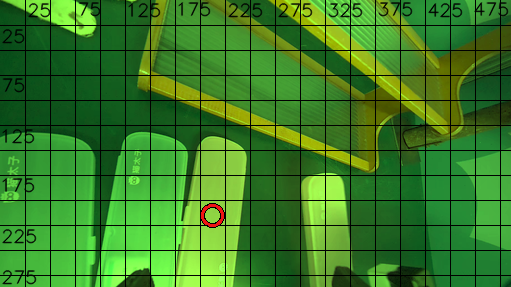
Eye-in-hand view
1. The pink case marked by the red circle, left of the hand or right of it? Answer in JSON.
{"answer": "left"}
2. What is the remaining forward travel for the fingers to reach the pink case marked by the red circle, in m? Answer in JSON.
{"answer_m": 0.129}
